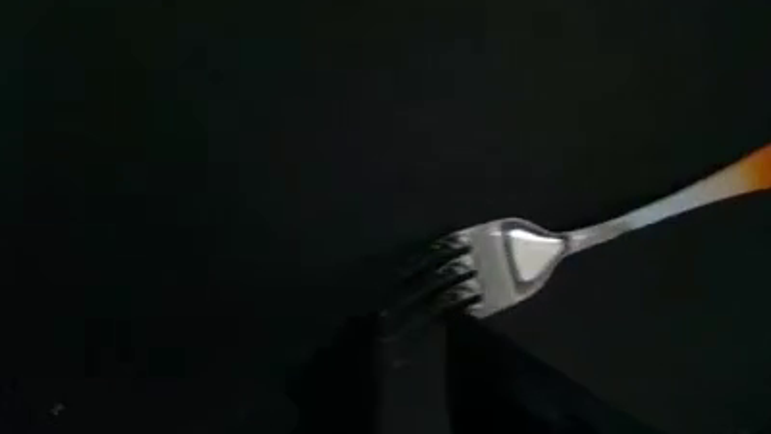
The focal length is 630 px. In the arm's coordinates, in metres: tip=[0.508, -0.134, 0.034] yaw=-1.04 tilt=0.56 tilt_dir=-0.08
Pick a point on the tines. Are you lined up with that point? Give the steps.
Tines: pixel (450, 278)
Where the gripper would land: (367, 336)
Error right in the picture ≈ 0.019 m
Error up in the picture ≈ 0.013 m
Picture right, in the arm's axes = (cos(yaw), sin(yaw)) = (cos(-1.04), sin(-1.04)) = (0.506, -0.862)
Picture up, in the arm's axes = (-sin(yaw), cos(yaw)) = (0.862, 0.506)
Move = error right × picture right + error up × picture up = 0.019 × (0.506, -0.862) + 0.013 × (0.862, 0.506) = (0.021, -0.010) m
Goal = tip + move = (0.508, -0.134) + (0.021, -0.010) = (0.529, -0.144) m
Distance to move = √(0.021² + (-0.010)²) = 0.023 m
Lined up (within 0.02 m)? 0.023 ≥ 0.02, so no
